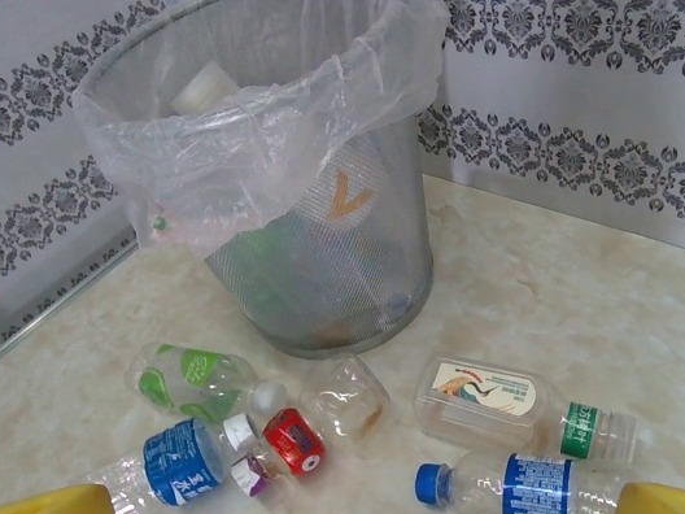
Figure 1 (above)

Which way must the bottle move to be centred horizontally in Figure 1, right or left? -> left
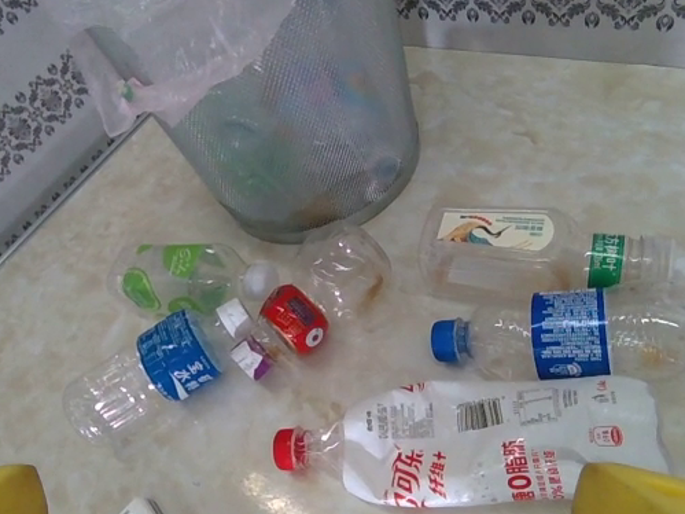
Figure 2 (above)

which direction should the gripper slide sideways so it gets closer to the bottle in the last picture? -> right
